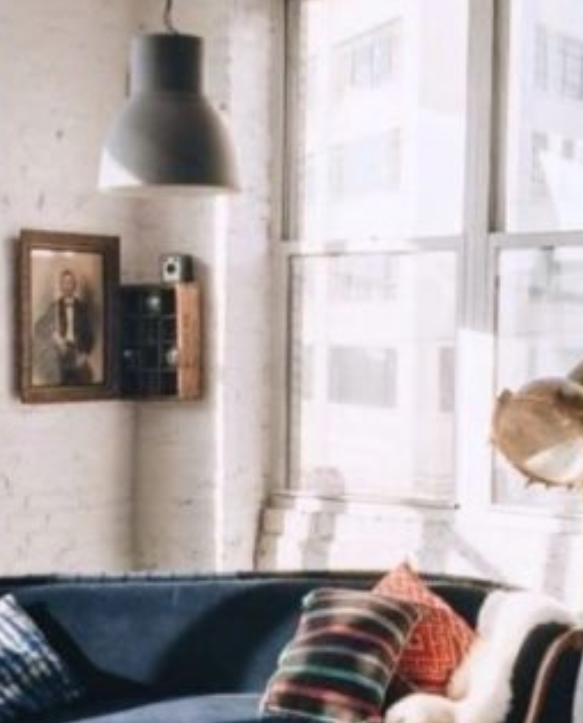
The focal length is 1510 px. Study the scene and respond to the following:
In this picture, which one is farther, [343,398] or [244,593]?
[343,398]

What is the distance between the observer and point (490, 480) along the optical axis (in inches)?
210

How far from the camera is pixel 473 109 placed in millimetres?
5390

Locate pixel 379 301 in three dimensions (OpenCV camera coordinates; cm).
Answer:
(33, -22, 564)

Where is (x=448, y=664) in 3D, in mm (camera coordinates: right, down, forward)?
(457, 881, 4356)

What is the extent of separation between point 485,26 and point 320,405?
1.51 m

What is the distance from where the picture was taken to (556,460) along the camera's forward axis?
15.1ft

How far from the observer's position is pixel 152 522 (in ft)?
19.2

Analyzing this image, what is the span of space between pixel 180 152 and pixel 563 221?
159cm

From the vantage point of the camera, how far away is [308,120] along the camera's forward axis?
5.87m

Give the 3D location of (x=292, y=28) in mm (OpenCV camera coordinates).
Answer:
(4, -1277, 5910)

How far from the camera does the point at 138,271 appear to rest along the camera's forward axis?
5.91m

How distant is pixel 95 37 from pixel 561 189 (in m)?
1.83

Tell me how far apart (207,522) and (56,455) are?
2.05 feet

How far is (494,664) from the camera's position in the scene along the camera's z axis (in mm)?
4095

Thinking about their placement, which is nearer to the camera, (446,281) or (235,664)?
(235,664)

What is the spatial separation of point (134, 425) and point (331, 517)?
87cm

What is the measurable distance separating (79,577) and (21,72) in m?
1.87

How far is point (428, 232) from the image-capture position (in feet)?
18.1

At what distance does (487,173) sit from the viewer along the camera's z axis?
17.6ft

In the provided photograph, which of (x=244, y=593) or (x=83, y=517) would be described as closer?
(x=244, y=593)
